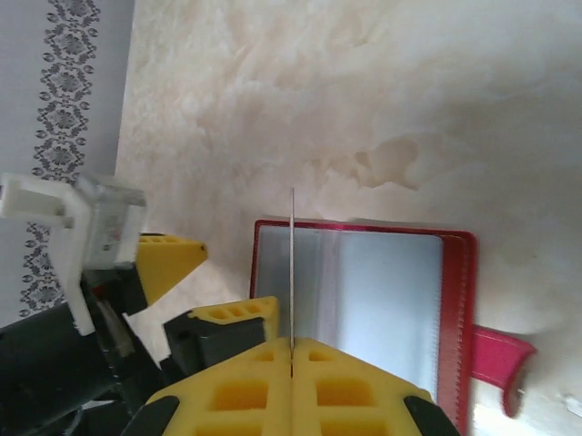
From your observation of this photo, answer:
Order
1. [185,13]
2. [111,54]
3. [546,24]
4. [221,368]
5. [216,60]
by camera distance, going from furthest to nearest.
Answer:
[111,54] > [185,13] > [216,60] > [546,24] > [221,368]

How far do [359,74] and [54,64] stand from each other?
22.35 inches

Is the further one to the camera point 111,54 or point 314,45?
point 111,54

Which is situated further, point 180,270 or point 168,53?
point 168,53

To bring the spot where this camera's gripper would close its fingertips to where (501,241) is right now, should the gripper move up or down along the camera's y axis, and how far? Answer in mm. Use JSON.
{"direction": "up", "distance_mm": 27}

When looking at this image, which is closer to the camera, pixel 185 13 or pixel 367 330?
pixel 367 330

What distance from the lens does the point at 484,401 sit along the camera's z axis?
0.489 feet

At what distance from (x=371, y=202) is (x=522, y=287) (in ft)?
0.27

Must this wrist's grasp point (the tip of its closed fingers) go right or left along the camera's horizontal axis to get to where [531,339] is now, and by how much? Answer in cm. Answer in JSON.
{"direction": "right", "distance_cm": 9.3}

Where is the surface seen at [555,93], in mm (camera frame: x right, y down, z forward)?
(102, -50, 136)

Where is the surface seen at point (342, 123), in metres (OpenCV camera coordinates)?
(0.031, -0.060, 0.218)

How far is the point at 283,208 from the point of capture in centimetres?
25.5

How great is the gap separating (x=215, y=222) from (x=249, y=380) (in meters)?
0.26

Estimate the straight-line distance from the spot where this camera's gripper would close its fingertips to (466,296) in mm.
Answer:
98

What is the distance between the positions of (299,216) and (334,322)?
0.239 feet

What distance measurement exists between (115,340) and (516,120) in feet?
0.67

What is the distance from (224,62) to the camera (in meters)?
0.33

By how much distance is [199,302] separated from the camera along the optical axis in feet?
1.12

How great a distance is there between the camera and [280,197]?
25.8 cm

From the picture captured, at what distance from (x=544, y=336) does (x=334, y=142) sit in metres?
0.15

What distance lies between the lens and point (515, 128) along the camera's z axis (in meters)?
0.15

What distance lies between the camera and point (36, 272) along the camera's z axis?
0.59 meters

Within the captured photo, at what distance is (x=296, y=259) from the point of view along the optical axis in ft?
0.77

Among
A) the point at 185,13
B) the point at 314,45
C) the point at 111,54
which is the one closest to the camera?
the point at 314,45

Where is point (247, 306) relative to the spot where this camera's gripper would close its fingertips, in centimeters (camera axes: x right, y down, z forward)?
(-2.6, 1.4, 11.3)

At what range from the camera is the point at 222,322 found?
0.18 m

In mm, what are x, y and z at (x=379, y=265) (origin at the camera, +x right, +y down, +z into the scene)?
(47, 23, 190)
